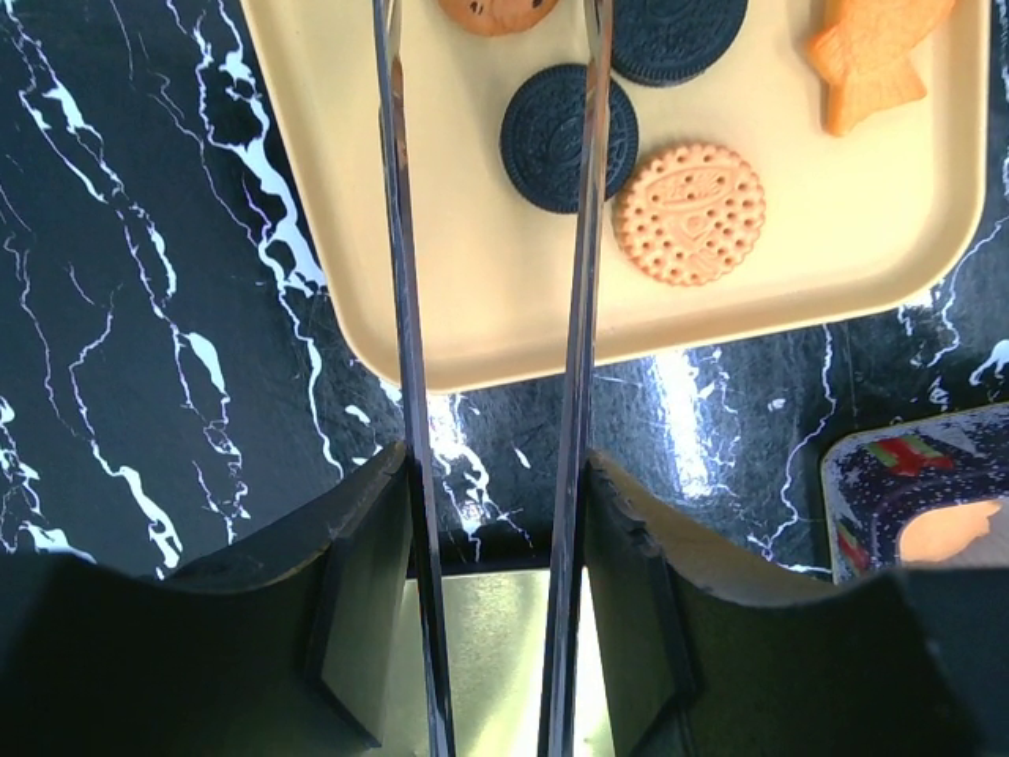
Is the round orange biscuit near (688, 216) farther from the right or left edge of the photo?
[A] right
[B] left
Answer: [B]
Is it false that the round orange biscuit sits right of the photo's centre?
[A] yes
[B] no
Answer: [B]
